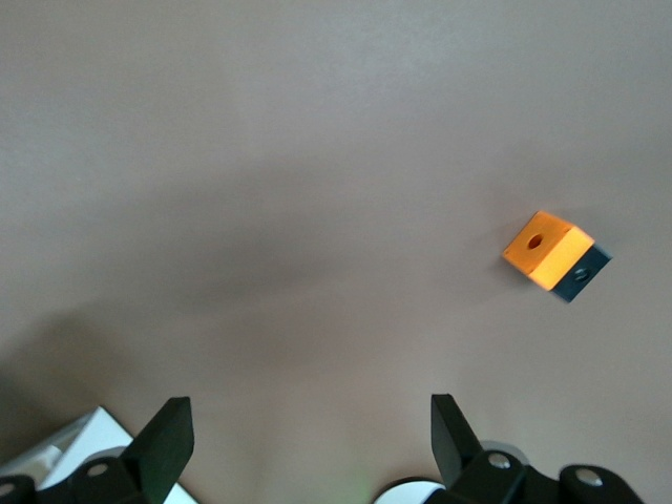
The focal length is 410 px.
Cam-frame fingertip up/down to face the orange block seen at (545, 249):
up
L/R offset from the gripper to the orange block seen at (545, 249):
right: 0.245 m
fingertip plane to the orange block seen at (545, 249):
0.293 m
